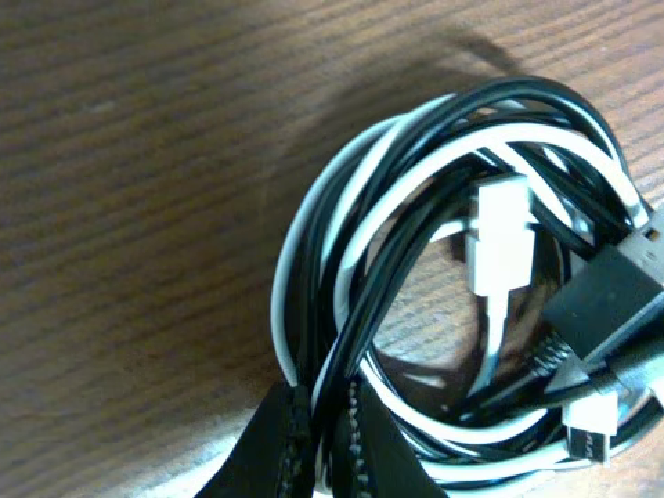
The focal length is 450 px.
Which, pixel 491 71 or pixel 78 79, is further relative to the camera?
pixel 491 71

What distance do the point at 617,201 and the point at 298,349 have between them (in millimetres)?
77

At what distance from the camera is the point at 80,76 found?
8.1cm

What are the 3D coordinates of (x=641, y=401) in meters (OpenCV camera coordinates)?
(0.072, 0.035, 0.104)

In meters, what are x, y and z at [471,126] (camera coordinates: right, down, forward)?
(0.027, -0.024, 0.089)

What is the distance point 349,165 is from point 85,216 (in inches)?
2.06

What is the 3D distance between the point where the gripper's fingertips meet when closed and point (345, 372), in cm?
1.5

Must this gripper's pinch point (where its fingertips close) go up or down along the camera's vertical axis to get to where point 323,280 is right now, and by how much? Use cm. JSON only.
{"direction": "up", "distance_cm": 2.8}

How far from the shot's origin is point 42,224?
0.083 metres

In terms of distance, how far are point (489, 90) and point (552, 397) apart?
0.220ft

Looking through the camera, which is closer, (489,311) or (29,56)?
(29,56)

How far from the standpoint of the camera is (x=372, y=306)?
0.086 meters

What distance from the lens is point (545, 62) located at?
4.27 inches

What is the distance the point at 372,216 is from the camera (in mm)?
85

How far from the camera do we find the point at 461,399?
113 mm

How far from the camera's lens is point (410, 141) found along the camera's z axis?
0.085 meters

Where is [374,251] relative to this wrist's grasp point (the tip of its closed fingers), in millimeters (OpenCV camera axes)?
(11, -33, 0)

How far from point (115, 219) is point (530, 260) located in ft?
0.285

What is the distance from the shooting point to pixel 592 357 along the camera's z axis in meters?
0.090

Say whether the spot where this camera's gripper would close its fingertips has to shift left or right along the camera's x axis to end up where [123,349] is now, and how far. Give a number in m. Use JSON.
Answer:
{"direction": "left", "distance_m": 0.040}

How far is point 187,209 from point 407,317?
0.055 meters

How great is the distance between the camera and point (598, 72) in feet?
0.372

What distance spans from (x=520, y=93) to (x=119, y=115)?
78mm

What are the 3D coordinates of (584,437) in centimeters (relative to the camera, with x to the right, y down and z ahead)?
(5.6, 4.2, 9.9)

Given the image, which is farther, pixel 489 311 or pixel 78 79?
pixel 489 311
